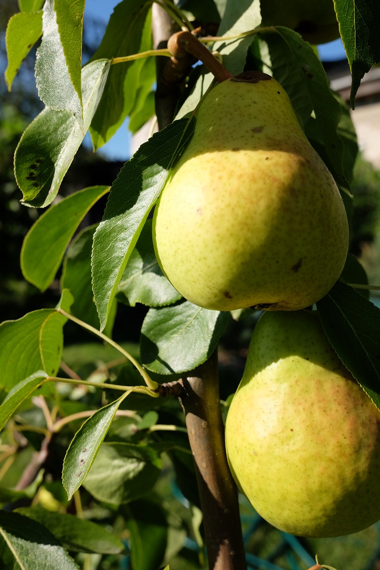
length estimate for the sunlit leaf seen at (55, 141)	2.9 in.
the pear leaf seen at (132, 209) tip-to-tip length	3.7 in.
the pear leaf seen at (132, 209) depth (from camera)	12.3 in.
